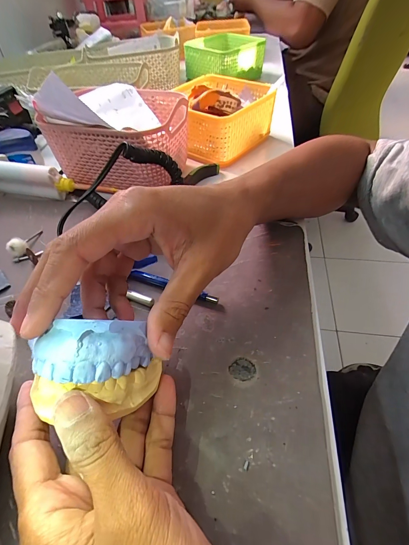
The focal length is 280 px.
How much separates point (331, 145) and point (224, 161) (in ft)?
0.45

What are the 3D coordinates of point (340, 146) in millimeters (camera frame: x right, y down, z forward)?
(144, -132, 317)

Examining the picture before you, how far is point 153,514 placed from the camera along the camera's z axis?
3.65 inches

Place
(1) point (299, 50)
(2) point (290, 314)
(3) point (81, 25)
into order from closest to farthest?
(2) point (290, 314) < (3) point (81, 25) < (1) point (299, 50)

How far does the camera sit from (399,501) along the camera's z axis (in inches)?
11.49

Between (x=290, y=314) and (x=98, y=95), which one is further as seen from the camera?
(x=98, y=95)

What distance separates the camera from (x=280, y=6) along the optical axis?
912 mm

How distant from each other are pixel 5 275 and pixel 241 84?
1.377 feet

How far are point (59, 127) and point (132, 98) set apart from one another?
0.11 metres

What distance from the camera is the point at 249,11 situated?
43.66 inches

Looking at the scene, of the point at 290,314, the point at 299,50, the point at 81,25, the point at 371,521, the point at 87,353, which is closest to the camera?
the point at 87,353

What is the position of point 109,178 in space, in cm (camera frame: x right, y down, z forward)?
(-11.5, -11.2, 34.4)

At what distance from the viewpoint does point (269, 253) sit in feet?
0.93

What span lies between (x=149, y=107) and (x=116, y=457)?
1.284 feet

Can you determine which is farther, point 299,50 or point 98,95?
point 299,50

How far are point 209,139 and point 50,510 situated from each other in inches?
15.44

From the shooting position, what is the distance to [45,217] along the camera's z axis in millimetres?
336

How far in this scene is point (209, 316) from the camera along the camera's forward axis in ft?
0.77

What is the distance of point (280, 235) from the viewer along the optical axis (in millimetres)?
299

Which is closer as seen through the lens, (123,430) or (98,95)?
(123,430)

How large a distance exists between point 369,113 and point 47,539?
58.08 inches

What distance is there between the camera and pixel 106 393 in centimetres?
12.9

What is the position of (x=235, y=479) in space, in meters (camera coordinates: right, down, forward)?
(0.018, 0.120, 0.158)
